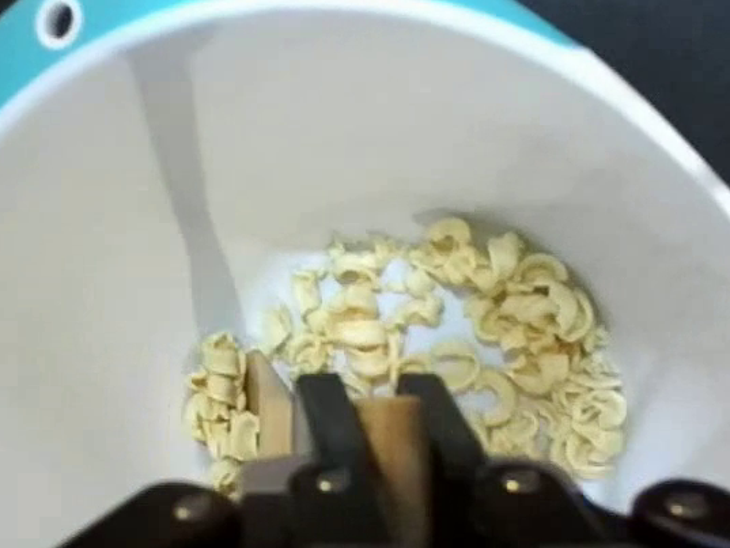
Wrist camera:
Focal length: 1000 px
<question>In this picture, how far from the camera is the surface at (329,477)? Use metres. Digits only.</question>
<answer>0.128</answer>
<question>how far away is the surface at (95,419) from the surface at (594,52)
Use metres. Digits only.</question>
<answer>0.228</answer>
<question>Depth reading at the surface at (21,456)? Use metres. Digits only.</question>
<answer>0.341</answer>
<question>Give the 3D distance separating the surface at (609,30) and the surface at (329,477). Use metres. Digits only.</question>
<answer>0.298</answer>
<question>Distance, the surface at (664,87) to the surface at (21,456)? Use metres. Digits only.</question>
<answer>0.266</answer>
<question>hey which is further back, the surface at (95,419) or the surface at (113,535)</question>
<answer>surface at (95,419)</answer>
